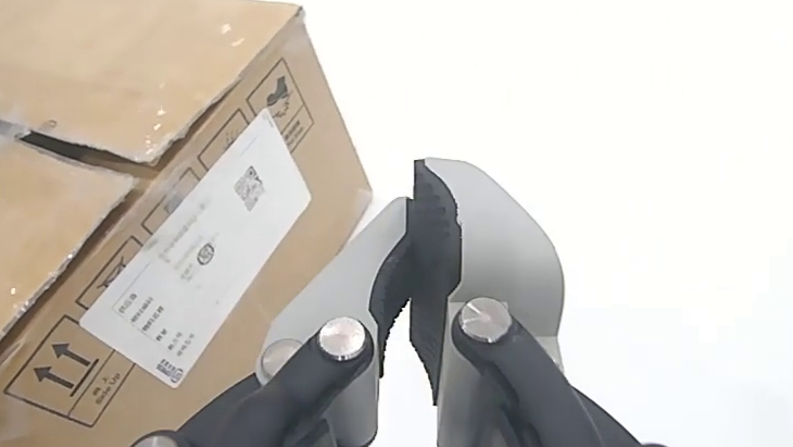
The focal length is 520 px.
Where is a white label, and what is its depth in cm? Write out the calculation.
Position in the image: (161, 310)
Endpoints: (126, 356), (291, 156)
Span in pixels = sqrt((291 - 126)**2 + (356 - 156)**2) = 259 px
Actual span ~ 12.9 cm
Distance = focal length * actual span / span in pixels = 520 * 12.9 / 259 = 25.9 cm
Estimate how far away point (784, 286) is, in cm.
29.9
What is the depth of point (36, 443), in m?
0.204
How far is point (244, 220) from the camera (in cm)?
27.9
